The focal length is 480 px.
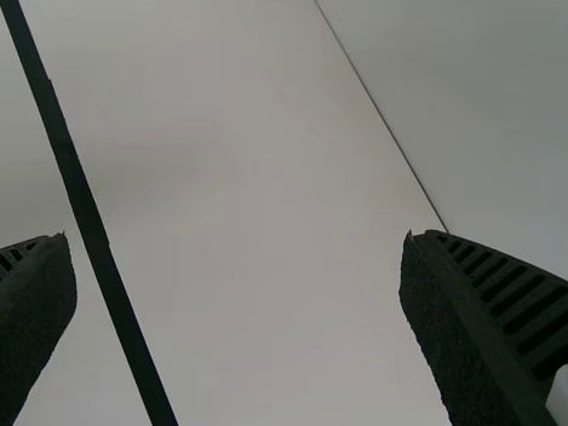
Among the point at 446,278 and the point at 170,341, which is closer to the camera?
the point at 446,278

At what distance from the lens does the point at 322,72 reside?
51.7 centimetres

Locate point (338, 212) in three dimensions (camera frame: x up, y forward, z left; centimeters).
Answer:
(0.1, 46.2, -5.2)

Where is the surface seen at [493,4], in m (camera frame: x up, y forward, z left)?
(0.153, 0.350, -0.153)

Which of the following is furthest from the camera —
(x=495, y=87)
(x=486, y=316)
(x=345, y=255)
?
(x=345, y=255)

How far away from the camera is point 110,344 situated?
14.95 inches

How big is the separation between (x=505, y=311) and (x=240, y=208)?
1.212 ft

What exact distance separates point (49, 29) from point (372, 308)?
418 mm

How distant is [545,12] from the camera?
31.8 centimetres

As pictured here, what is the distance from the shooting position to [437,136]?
450 mm

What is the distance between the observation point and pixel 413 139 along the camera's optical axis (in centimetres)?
48.3

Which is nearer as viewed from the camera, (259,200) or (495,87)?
(495,87)

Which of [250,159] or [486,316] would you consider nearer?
[486,316]

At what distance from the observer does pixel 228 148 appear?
46.2 cm

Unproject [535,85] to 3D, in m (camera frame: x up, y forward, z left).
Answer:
(0.092, 0.343, -0.180)

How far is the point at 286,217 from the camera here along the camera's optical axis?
17.70 inches

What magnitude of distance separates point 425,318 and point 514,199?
0.337 m

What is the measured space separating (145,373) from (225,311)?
0.081 metres

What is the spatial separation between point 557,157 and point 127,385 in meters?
0.368

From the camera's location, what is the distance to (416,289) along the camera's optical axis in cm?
10.7

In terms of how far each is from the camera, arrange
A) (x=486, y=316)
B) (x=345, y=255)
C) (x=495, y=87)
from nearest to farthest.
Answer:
(x=486, y=316)
(x=495, y=87)
(x=345, y=255)

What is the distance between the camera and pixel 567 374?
0.063 metres

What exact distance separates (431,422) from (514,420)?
390 mm
